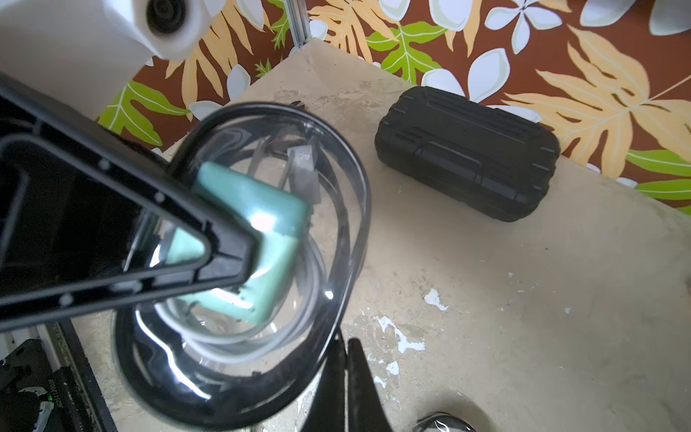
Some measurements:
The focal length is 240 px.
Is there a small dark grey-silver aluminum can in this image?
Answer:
no
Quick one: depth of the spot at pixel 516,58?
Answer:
0.380 m
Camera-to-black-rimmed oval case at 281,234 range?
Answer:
0.084 m
